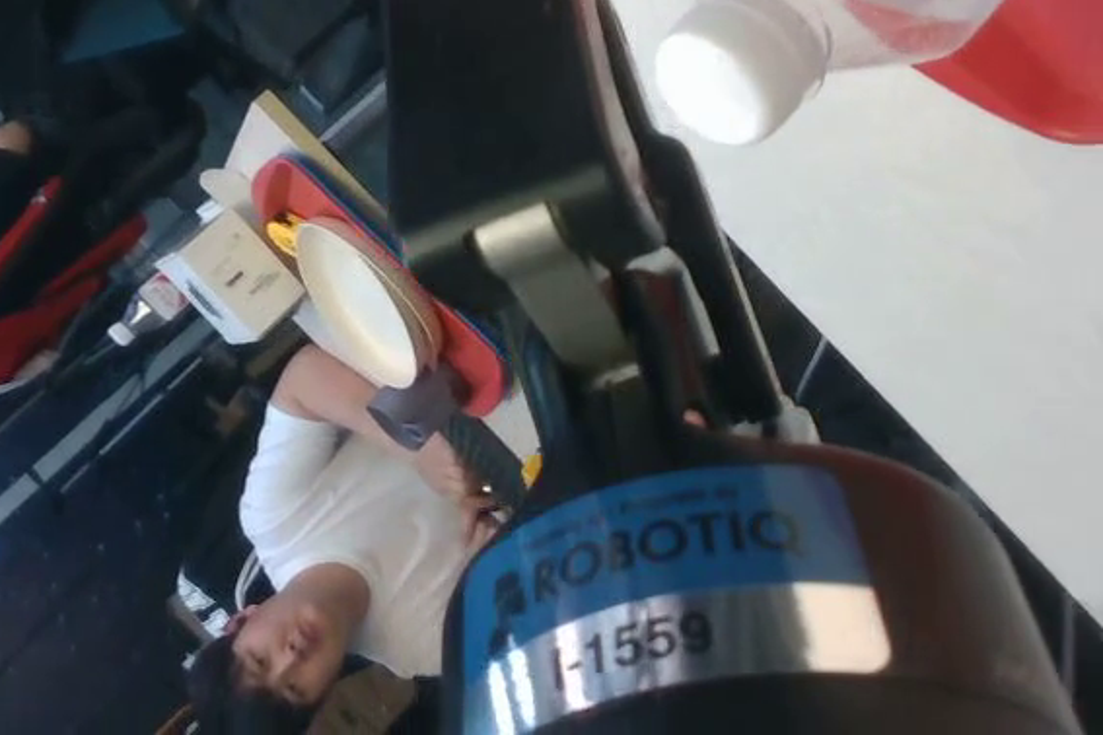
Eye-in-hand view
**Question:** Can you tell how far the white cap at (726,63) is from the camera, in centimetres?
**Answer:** 24.7 cm

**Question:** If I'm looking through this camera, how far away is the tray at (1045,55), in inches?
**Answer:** 18.4 in

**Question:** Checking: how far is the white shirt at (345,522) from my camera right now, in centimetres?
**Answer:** 194.9 cm

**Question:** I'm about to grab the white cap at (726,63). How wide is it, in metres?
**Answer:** 0.031 m

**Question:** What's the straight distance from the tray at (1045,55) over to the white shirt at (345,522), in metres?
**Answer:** 1.619 m

